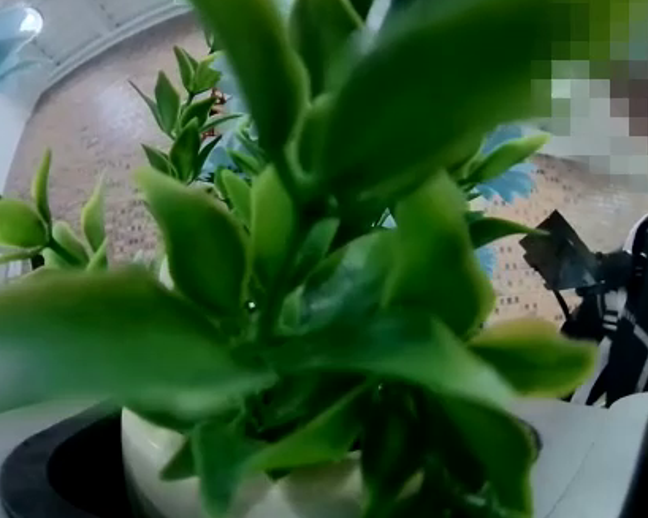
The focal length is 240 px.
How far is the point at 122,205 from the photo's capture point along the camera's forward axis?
5.842 ft

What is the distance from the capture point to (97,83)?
2.15 meters

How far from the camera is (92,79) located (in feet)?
7.17

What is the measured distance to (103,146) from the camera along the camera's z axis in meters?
1.92

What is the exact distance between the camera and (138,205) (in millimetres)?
1781

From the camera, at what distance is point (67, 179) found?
1.85m

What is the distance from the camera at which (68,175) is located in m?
1.86

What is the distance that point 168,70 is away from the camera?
2111 millimetres
